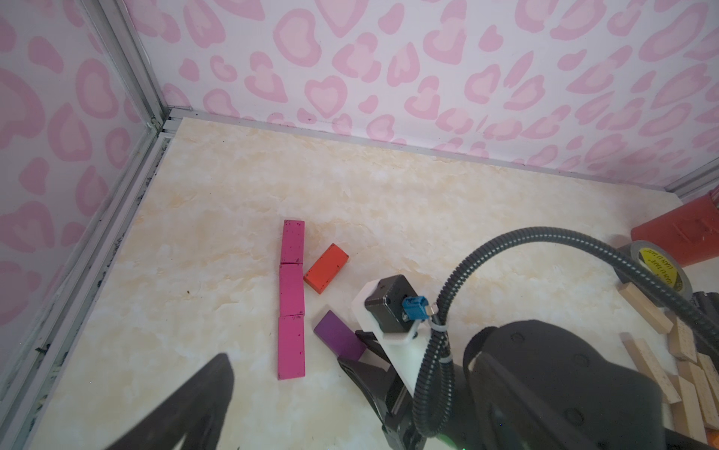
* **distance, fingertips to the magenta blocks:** 0.227 m
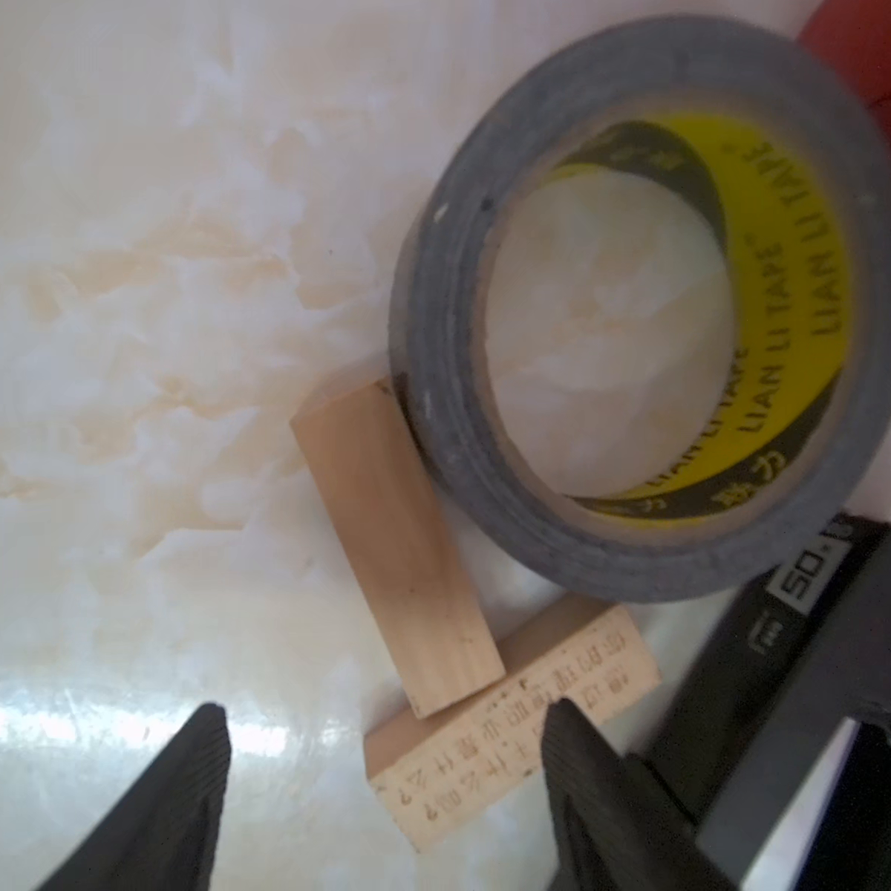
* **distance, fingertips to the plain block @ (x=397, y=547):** 0.036 m
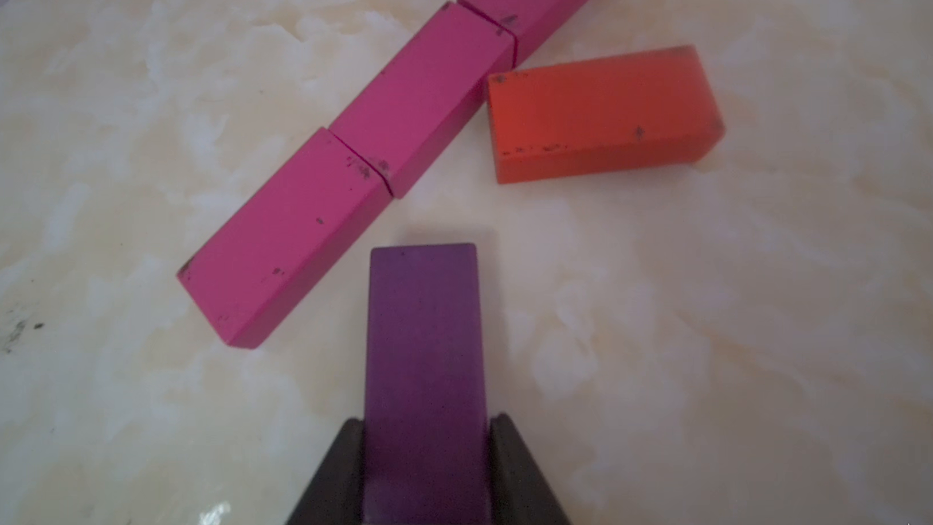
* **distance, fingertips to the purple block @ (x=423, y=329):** 0.026 m
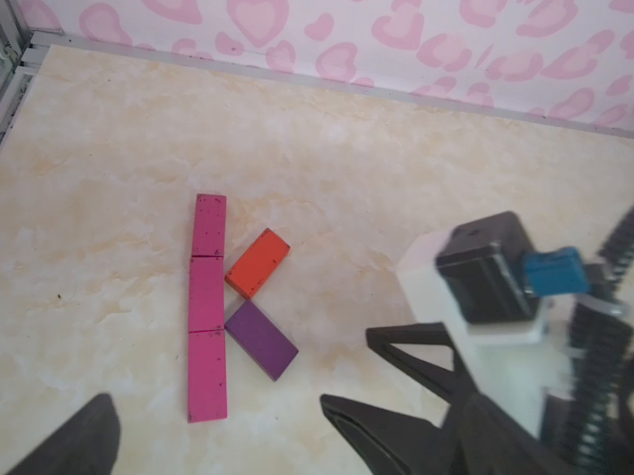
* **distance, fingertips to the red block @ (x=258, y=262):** 0.239 m
